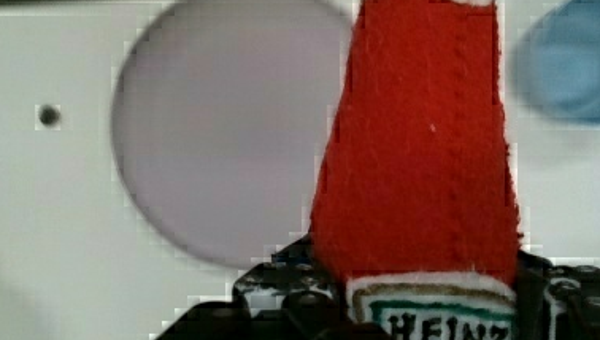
From the camera, how far is the pale lilac plate at <211, 137>? -> 41 cm
please estimate depth for pixel <305, 164> -> 42 cm
What's the distance from my viewpoint to pixel <108, 289>? -> 43 cm
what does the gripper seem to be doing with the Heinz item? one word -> grasping
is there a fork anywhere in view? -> No, there's no fork in view.
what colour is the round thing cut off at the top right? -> light blue
